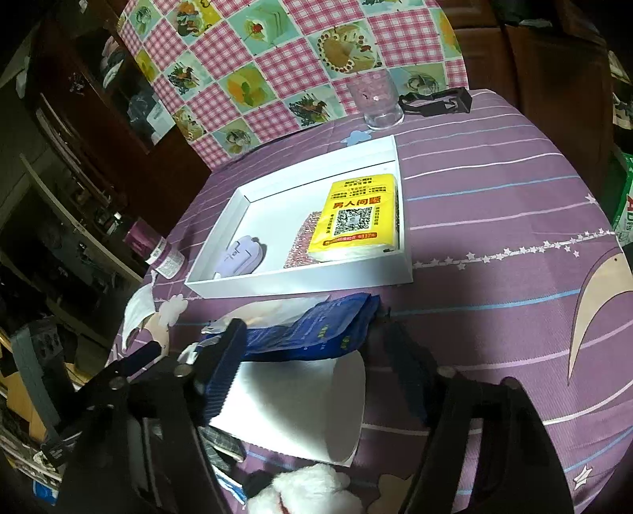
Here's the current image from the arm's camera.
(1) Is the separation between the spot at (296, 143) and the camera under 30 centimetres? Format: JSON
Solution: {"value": false}
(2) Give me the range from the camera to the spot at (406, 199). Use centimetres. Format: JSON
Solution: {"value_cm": 24.4}
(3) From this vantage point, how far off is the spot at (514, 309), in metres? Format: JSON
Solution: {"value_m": 0.127}
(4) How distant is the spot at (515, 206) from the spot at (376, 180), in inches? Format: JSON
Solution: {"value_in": 5.7}
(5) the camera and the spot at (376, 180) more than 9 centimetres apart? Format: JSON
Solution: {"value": true}
